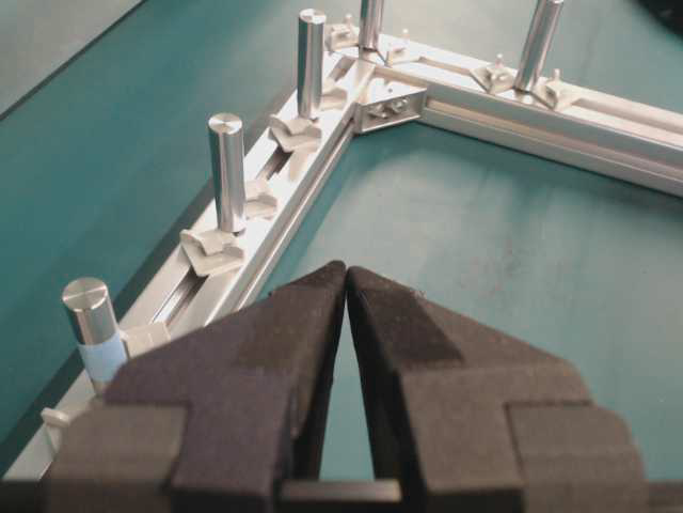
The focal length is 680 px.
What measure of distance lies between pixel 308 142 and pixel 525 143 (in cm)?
12.2

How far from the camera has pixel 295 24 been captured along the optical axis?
0.434m

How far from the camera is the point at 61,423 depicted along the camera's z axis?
0.217 metres

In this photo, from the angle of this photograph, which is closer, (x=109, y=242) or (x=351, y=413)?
(x=351, y=413)

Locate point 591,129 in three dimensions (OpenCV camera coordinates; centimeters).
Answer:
(13.2, -6.1, 34.0)

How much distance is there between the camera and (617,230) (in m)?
0.329

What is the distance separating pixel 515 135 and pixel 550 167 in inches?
0.98

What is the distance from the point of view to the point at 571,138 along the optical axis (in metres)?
0.353

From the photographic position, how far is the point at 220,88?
15.11 inches

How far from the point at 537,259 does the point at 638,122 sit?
9.7 cm

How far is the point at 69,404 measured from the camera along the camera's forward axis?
0.736ft

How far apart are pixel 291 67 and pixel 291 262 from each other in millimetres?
152

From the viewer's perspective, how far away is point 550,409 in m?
0.070

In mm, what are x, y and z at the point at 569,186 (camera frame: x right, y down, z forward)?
(123, -34, 348)

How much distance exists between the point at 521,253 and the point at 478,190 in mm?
44

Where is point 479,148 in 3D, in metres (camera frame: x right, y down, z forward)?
(0.080, -0.055, 0.363)

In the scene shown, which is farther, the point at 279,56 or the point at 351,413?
the point at 279,56

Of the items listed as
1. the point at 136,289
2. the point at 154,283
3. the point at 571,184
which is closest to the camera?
the point at 154,283

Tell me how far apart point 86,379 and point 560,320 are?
0.192 metres

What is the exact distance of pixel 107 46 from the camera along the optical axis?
40.3cm

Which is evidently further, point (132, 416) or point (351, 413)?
point (351, 413)

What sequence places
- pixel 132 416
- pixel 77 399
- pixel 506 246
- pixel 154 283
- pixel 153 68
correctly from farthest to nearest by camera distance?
pixel 153 68
pixel 506 246
pixel 154 283
pixel 77 399
pixel 132 416

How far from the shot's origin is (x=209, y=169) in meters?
0.339
